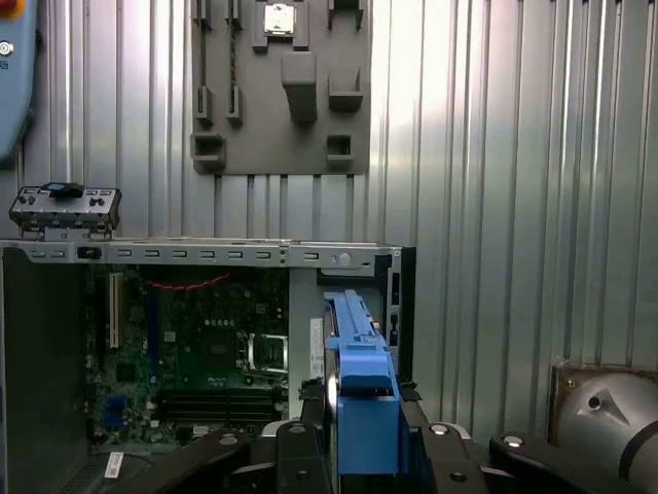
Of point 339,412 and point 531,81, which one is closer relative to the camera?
point 339,412

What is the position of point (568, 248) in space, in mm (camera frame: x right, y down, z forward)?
(294, -4, 497)

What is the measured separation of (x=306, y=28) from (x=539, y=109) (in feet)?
0.961

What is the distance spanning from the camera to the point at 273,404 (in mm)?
480

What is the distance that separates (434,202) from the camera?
490 mm

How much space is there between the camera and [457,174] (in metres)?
0.488

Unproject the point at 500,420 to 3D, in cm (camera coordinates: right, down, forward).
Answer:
(21.4, 21.0, 50.4)

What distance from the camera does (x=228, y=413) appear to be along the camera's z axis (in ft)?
1.572

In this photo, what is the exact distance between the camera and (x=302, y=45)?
0.463 metres

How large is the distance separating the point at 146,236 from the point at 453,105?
0.401 metres

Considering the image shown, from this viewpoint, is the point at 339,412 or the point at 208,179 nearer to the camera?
the point at 339,412

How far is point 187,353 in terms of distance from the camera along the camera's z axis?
0.479 metres

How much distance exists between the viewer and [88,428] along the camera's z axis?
48.0 centimetres

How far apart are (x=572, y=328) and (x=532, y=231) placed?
13.3 cm

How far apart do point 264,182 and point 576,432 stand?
0.474 metres

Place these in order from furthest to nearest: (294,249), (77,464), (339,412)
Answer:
1. (77,464)
2. (294,249)
3. (339,412)

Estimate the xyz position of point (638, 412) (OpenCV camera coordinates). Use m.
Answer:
(0.338, 0.174, 0.438)

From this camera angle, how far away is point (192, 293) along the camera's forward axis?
476mm

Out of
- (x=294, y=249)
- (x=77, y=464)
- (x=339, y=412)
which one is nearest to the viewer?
(x=339, y=412)

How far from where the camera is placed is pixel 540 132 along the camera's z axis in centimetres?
48.9

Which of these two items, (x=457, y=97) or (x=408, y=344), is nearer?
(x=408, y=344)

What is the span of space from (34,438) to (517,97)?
63.8 cm

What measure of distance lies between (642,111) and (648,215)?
127mm
